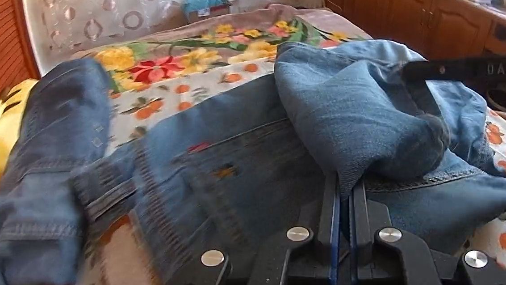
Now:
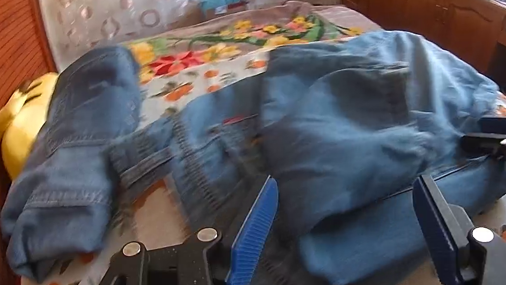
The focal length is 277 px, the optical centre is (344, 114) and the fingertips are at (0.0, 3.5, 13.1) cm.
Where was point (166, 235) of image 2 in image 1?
[134, 276]
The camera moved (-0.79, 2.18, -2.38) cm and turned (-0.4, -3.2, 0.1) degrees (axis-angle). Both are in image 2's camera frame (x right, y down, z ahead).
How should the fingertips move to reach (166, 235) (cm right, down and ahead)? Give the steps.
In image 1: (134, 276)
Lens distortion: too large to triangulate
Depth by eye ≈ 15.4 cm
Right of the camera ≈ -12.7 cm
Down from the camera ≈ 8.6 cm
From the fingertips = (right, down, depth) - fingertips = (-12.7, 8.6, 15.4) - (0.0, 3.5, 13.1) = (-12.7, 5.1, 2.3) cm
Would the fingertips close on that exact spot? no
